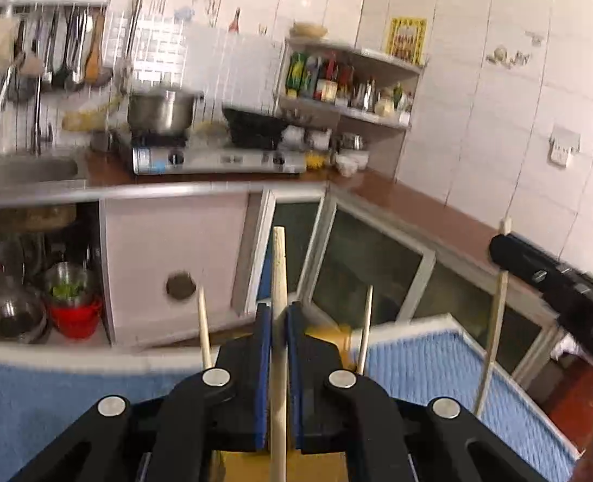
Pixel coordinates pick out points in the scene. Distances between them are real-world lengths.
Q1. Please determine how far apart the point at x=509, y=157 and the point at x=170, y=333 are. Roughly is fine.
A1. I'd say 1.7 m.

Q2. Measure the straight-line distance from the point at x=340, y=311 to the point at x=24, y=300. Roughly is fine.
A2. That's roughly 1.4 m.

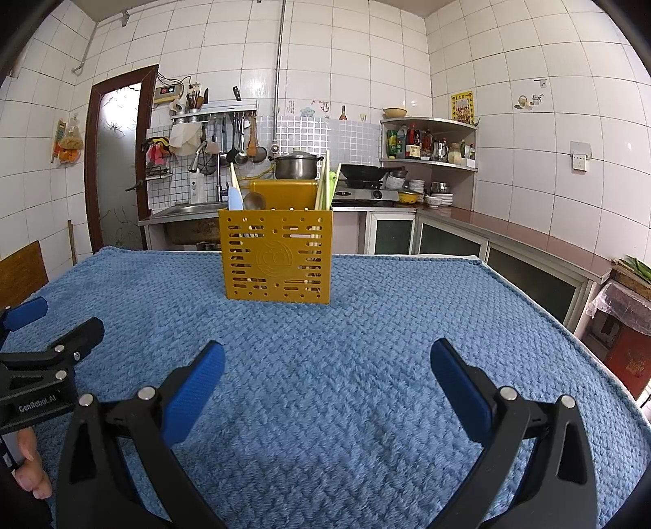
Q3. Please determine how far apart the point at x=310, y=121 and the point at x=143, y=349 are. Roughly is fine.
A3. I'd say 1.8 m.

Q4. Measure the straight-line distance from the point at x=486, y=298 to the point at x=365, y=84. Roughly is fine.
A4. That's roughly 1.9 m.

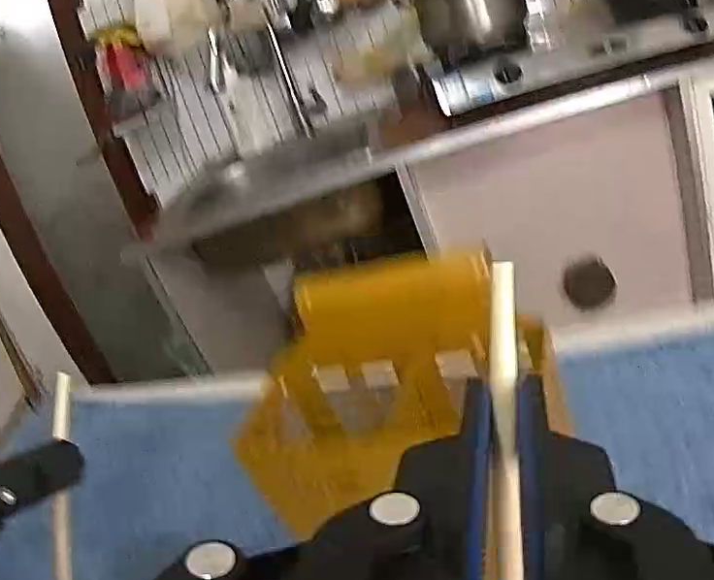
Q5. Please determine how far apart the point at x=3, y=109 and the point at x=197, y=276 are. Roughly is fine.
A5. I'd say 1.1 m.

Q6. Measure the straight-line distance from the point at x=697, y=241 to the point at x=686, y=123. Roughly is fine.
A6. That's roughly 0.3 m.

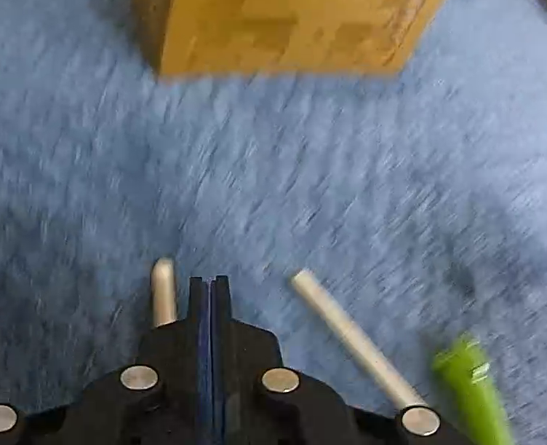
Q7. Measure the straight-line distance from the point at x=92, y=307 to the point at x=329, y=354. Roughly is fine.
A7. That's roughly 0.1 m.

